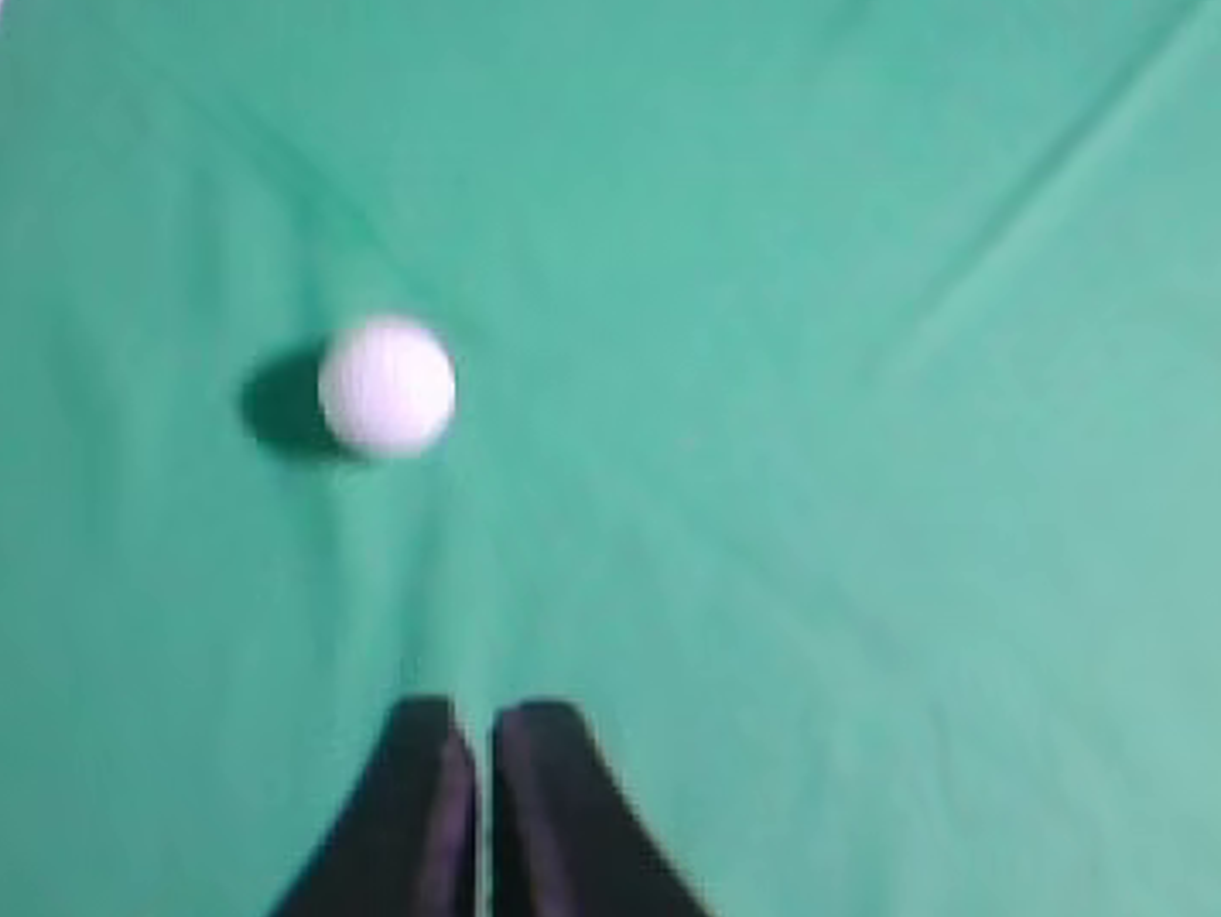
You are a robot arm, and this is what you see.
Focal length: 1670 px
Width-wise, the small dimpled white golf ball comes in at 1.6 inches.
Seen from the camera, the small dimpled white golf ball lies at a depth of 19.5 inches.
